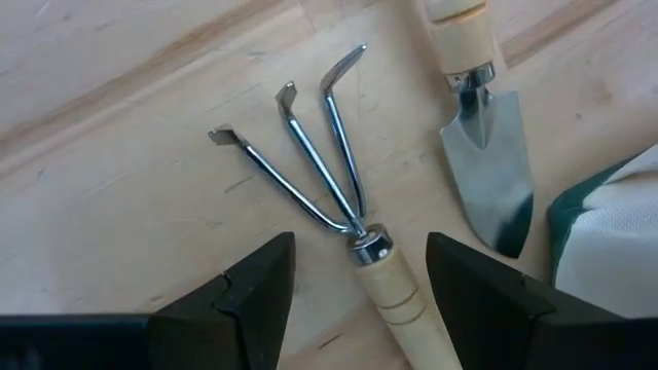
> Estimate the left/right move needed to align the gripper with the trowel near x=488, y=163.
Just about 5.1 cm right.
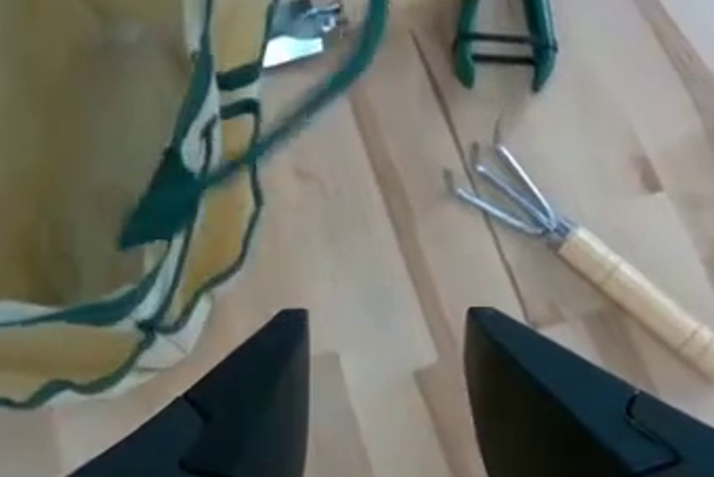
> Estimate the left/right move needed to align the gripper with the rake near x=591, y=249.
Just about 10.5 cm right.
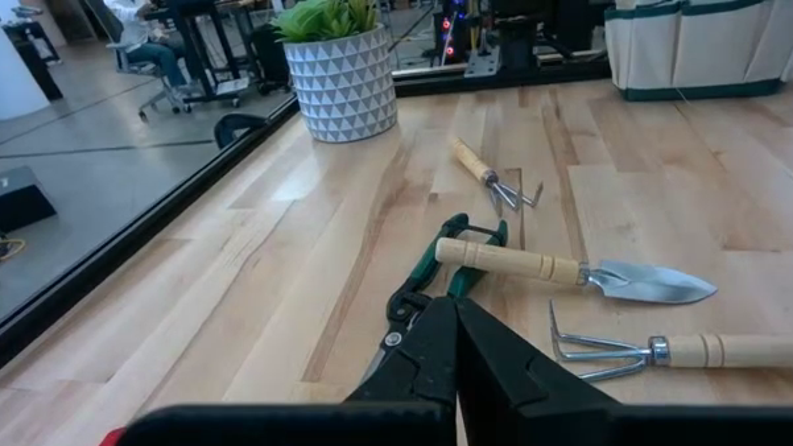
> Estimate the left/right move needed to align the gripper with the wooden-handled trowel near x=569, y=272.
Just about 8.7 cm right.
